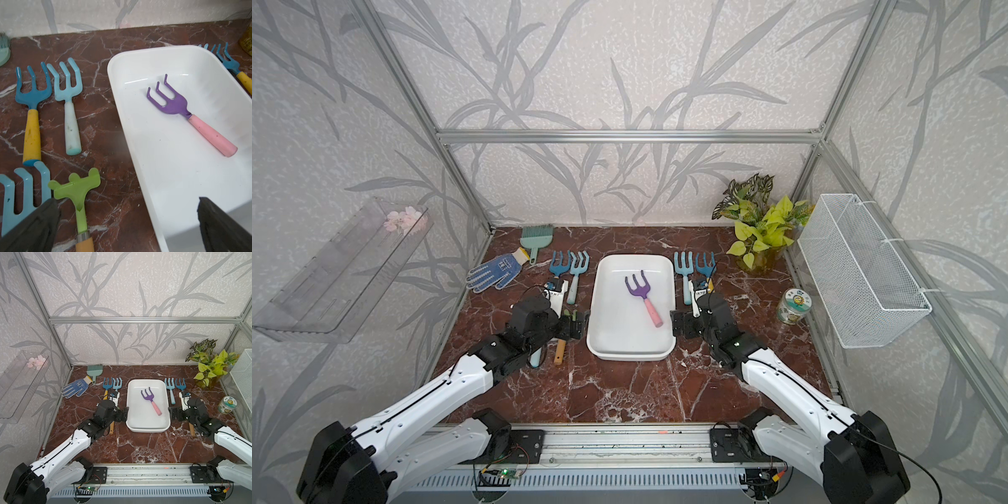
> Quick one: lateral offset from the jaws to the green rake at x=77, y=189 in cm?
left: 7.8
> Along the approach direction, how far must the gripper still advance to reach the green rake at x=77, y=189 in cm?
9.2
